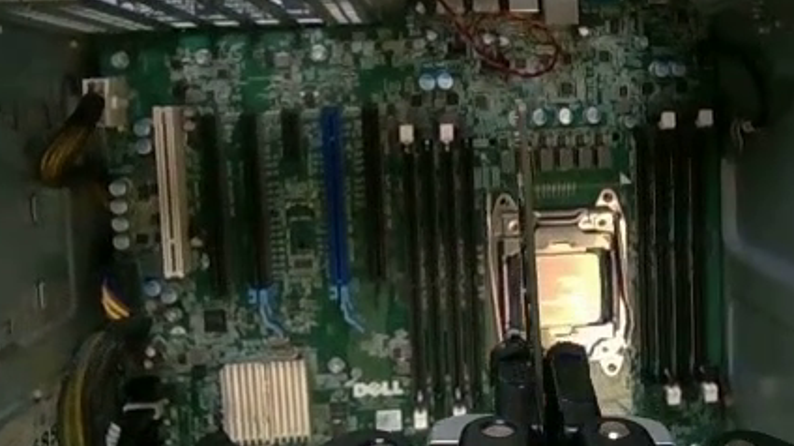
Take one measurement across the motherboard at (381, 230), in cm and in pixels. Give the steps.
Actual size ~ 31.9 cm
Opposite edges: (110, 250), (715, 206)
Size in pixels = sqrt((715 - 110)**2 + (250 - 206)**2) = 607 px
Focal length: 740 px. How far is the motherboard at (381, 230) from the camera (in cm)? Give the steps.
Distance = focal length * actual size / size in pixels = 740 * 31.9 / 607 = 38.9 cm
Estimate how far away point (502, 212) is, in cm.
39.0
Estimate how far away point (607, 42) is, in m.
0.392
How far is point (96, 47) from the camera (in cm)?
36.9
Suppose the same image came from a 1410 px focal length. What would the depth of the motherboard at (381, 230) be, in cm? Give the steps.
Distance = focal length * actual size / size in pixels = 1410 * 31.9 / 607 = 74.1 cm
